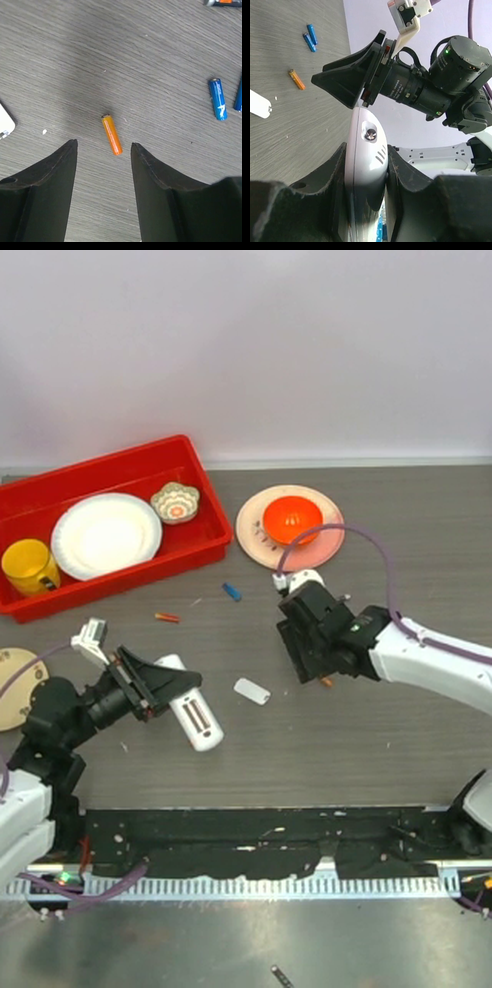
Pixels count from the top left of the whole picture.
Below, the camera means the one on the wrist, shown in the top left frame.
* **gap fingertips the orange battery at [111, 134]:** 5 cm
